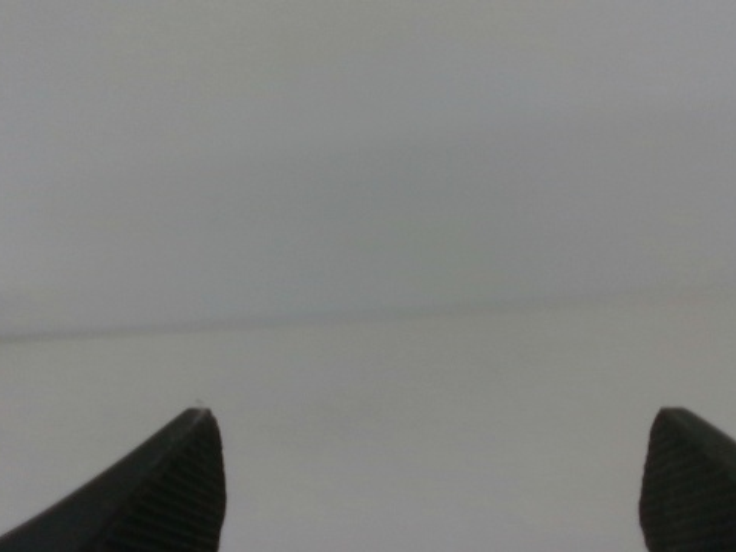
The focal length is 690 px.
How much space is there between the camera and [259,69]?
0.57 metres

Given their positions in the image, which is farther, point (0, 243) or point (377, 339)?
point (0, 243)

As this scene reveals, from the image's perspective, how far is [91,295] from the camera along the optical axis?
0.71m

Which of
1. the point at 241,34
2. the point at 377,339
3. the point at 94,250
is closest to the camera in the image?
the point at 241,34

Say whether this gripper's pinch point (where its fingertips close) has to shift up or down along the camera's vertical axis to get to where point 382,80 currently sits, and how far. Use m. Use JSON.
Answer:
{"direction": "up", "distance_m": 0.189}

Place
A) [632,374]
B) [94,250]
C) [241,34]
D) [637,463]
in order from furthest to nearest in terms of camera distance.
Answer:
[94,250] → [241,34] → [632,374] → [637,463]

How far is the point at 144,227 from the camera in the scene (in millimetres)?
665

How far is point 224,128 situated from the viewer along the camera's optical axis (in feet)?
1.97

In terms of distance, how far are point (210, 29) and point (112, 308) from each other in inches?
12.17

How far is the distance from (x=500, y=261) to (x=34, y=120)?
16.96 inches

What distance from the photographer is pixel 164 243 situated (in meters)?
0.67

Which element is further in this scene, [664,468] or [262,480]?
[262,480]

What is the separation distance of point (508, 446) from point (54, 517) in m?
0.41

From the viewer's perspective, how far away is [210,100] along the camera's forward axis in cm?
59.0

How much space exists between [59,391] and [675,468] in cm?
58.2

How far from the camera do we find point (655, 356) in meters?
0.52

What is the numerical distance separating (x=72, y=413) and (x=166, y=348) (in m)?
0.09

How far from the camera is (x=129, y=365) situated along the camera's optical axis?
61.2 cm

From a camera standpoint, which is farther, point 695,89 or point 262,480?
point 695,89

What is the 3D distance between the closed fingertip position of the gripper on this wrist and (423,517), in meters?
0.33

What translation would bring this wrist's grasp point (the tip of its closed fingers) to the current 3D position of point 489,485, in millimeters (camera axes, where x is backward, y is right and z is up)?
(-317, 65, -100)

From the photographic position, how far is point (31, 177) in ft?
2.15

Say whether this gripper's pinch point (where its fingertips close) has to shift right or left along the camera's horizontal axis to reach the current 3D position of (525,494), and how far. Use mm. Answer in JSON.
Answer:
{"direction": "right", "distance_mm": 85}

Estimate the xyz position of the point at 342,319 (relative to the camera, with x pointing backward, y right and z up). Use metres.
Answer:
(-0.637, -0.023, -0.040)

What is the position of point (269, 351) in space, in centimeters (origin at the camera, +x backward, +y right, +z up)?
(-60.4, -8.5, -6.6)

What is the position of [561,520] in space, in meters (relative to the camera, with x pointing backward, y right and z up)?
(-0.402, 0.113, -0.143)

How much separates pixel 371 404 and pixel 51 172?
37.1 cm
